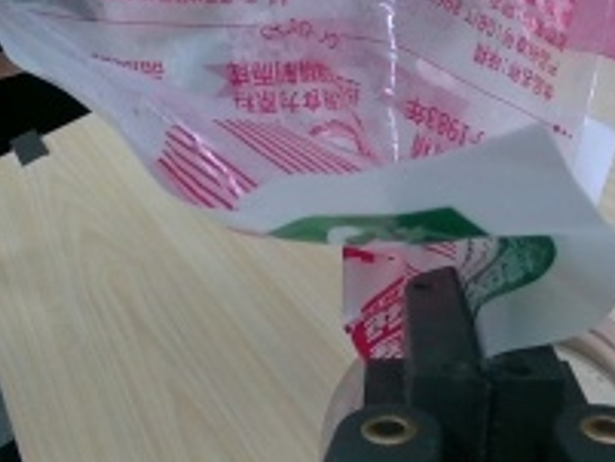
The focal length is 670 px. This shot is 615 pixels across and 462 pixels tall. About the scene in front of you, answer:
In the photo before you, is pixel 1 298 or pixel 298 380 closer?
pixel 298 380

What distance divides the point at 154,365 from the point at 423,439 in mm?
261

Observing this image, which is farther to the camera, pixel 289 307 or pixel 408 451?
pixel 289 307

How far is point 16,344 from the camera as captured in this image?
0.36 metres

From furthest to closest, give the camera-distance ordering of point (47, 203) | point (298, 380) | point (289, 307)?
point (47, 203)
point (289, 307)
point (298, 380)

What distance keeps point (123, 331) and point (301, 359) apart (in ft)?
0.33

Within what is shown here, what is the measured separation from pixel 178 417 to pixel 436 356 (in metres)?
0.23

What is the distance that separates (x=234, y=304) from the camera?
33.0cm

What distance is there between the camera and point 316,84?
0.14 m

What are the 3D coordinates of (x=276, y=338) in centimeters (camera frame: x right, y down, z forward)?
(-1.3, 4.9, 30.5)

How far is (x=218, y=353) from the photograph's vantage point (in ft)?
1.01

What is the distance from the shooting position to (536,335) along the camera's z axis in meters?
0.09

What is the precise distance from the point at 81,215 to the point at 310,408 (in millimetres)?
229

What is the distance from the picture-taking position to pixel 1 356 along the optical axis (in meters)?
0.35

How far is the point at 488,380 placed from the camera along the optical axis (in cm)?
7.8

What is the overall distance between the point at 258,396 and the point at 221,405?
1.6 cm

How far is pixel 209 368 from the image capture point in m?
0.30

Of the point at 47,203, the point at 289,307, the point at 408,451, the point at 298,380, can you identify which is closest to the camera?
the point at 408,451

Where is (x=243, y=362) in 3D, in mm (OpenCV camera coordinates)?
(-28, 59, 301)

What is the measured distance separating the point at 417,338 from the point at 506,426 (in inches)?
0.64

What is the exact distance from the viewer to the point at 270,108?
14.0cm

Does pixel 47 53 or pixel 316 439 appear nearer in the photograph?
pixel 47 53

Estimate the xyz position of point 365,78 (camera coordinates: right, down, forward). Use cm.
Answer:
(1.2, -3.1, 13.9)
